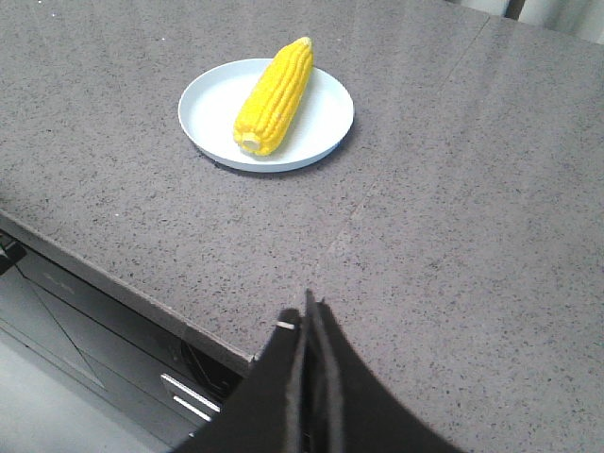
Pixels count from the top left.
Please check if the corn's width goes beyond 85 mm.
no

